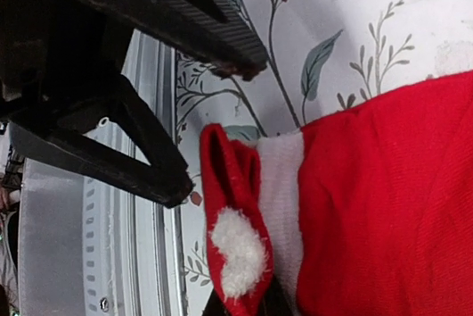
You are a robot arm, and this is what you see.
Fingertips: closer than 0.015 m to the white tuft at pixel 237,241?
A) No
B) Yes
A
